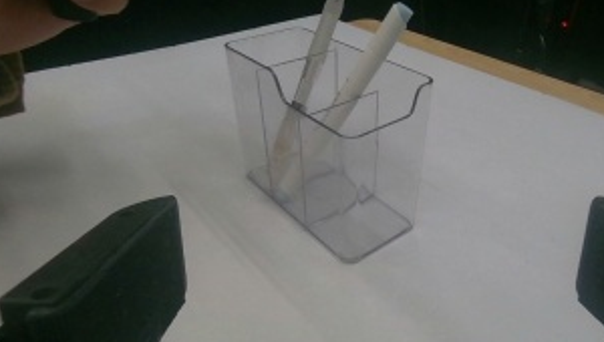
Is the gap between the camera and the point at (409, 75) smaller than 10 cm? nope
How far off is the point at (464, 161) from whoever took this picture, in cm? Maybe 34.5 cm.
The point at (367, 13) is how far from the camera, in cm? Somewhere near 137.2 cm.
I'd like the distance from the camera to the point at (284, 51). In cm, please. That's 31.2 cm.
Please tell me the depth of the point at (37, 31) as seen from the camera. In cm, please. 29.5 cm, roughly.
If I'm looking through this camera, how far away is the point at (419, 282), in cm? Depth: 24.4 cm.
